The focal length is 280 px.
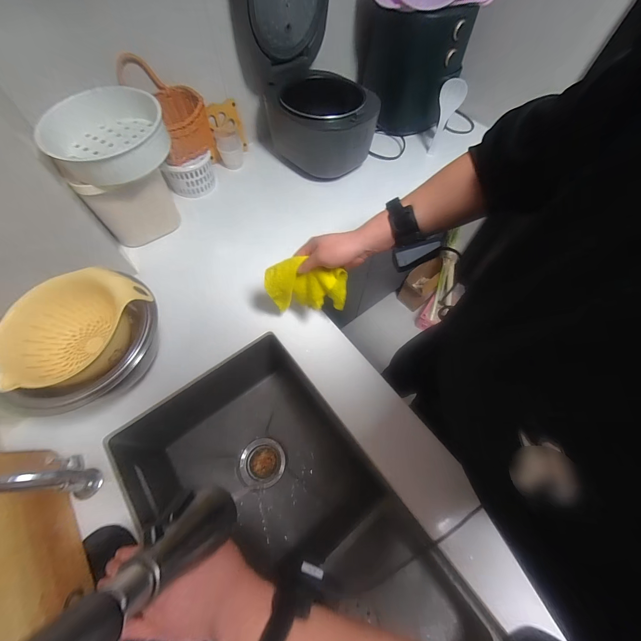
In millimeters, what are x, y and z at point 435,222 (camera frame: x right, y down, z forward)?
(169, -143, 407)

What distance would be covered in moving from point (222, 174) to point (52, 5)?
455 millimetres

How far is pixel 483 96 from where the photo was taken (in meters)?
0.96

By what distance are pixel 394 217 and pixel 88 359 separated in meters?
0.56

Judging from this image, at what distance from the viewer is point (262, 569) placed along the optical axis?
552 millimetres

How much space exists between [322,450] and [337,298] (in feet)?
1.36

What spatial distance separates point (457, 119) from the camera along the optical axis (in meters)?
0.98

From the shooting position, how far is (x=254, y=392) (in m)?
0.75

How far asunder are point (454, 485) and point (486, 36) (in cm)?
120.5

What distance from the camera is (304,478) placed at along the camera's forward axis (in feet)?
2.15

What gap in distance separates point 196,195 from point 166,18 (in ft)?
1.30

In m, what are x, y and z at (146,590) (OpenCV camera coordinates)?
(-0.095, 0.147, 0.152)

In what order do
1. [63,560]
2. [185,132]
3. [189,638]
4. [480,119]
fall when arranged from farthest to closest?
1. [480,119]
2. [185,132]
3. [63,560]
4. [189,638]

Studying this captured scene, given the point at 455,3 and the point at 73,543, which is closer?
the point at 73,543

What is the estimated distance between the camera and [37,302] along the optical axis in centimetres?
46.5

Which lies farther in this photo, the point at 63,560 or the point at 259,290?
the point at 259,290

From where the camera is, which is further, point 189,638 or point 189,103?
point 189,103

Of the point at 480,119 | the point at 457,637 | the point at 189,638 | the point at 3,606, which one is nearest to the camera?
the point at 189,638

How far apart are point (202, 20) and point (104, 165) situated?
50.3 cm

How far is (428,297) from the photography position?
1.56 metres

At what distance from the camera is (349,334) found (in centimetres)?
164.2

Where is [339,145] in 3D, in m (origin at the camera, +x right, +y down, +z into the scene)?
(0.051, -0.469, 0.744)

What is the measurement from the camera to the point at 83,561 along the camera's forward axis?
0.39 meters
